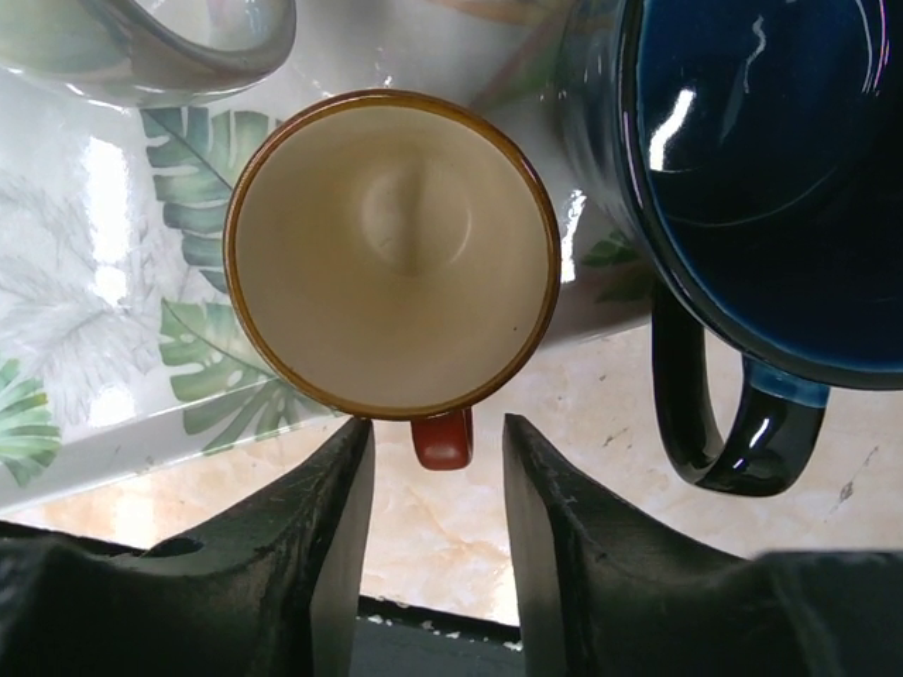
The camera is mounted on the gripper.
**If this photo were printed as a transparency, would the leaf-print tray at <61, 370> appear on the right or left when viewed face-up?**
Left

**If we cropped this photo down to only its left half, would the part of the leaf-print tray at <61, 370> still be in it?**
Yes

